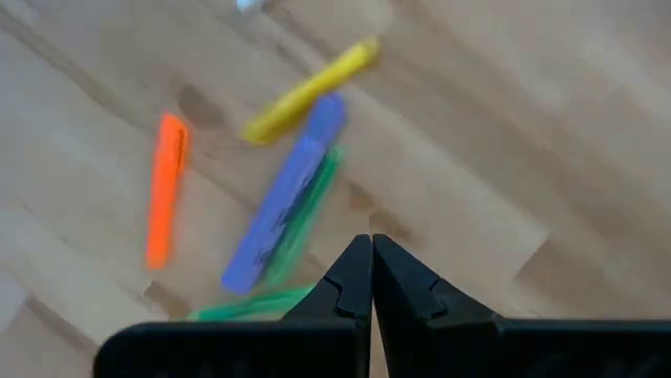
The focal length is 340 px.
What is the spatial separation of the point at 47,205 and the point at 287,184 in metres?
0.144

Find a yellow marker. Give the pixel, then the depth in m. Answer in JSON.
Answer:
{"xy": [312, 89], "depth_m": 0.185}

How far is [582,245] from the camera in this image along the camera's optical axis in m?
0.191

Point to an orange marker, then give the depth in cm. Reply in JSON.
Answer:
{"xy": [164, 189], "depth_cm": 18.9}

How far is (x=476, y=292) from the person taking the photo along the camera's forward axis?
7.66 inches

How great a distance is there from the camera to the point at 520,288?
19.4cm

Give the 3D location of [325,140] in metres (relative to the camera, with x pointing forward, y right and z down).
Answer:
(0.187, -0.009, -0.027)

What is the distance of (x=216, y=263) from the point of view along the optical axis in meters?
0.197

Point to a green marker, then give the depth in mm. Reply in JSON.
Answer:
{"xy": [305, 218], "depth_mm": 192}

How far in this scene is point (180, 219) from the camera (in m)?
0.196

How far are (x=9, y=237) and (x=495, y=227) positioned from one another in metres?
0.283

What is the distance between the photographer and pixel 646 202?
188 millimetres

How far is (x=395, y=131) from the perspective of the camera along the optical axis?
0.189 m

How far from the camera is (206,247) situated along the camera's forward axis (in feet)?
0.646

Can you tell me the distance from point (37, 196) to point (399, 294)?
0.753 feet

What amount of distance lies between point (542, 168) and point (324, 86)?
0.129m

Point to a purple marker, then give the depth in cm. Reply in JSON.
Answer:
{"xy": [283, 200], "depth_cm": 18.5}

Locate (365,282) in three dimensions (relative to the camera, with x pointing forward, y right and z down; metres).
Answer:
(0.072, 0.005, 0.020)
